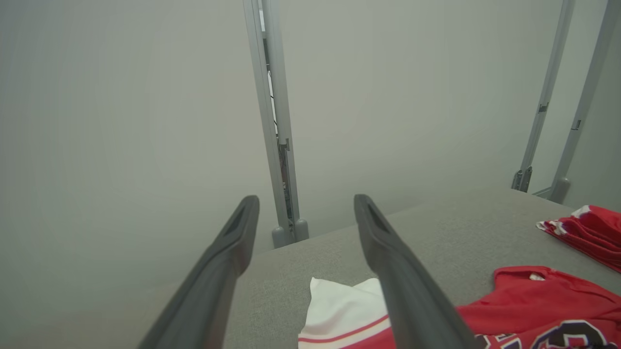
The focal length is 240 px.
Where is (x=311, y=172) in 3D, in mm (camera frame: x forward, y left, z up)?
(706, -3, 38)

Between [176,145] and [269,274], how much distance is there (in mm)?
381

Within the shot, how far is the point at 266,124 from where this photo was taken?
1.979 ft

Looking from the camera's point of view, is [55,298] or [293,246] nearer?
[293,246]

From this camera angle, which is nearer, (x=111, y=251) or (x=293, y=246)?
(x=293, y=246)

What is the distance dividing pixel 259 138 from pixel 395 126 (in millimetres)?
414

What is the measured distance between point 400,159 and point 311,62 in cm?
41.7

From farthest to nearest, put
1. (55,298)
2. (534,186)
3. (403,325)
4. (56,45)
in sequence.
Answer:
(534,186) > (55,298) > (56,45) > (403,325)

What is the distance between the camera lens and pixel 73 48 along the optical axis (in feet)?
1.394

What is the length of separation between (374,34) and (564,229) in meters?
0.577

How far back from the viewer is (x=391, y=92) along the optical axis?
68.2 centimetres

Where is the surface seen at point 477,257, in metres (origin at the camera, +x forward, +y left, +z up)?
(0.364, -0.260, -0.112)

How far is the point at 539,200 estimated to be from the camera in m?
0.519

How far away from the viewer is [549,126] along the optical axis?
925 mm

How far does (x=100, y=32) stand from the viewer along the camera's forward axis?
430 millimetres

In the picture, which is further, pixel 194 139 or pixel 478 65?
pixel 478 65

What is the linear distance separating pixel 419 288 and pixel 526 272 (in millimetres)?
367

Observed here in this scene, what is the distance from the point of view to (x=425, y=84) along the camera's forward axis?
2.312 ft

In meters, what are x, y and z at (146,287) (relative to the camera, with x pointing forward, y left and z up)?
(0.654, 0.463, -0.286)

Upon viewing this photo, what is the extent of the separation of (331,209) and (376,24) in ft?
1.746

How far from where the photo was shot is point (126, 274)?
62.4 centimetres

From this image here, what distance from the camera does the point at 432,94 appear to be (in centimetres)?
72.4

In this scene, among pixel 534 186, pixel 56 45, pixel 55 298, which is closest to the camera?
pixel 56 45
